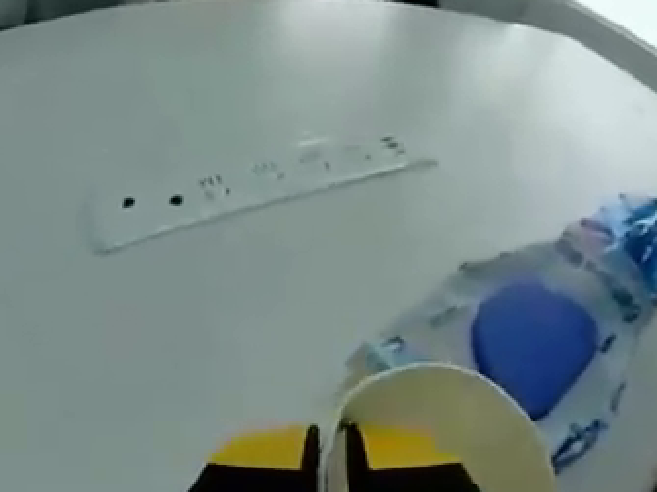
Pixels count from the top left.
line length point (365, 140) to the blue-pouch bag near (534, 336): 22 cm
lens-to-blue-pouch bag near (534, 336) distance: 22 cm
distant one of point (44, 383), point (365, 140): point (365, 140)
